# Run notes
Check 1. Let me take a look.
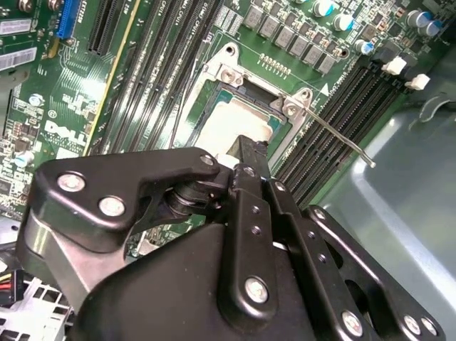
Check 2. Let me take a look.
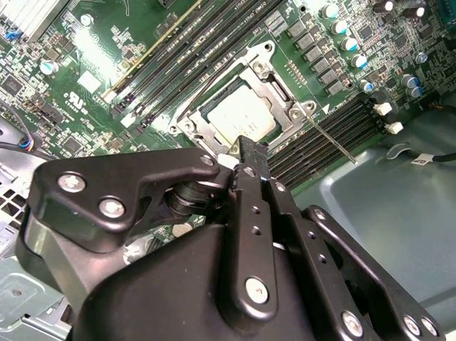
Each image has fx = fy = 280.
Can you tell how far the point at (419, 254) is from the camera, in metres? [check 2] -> 0.158 meters
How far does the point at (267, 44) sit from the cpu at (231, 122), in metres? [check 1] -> 0.051 meters
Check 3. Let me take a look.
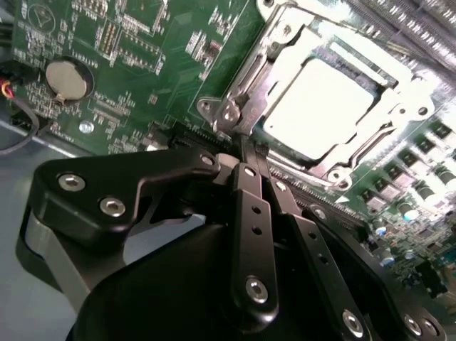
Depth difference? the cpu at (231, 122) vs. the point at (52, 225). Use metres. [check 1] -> 0.116 meters
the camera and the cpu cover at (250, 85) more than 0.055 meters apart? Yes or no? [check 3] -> yes
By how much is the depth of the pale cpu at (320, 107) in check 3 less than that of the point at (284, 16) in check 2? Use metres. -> 0.053 meters
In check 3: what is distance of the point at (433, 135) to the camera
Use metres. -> 0.146 meters
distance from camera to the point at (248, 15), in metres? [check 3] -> 0.121 meters
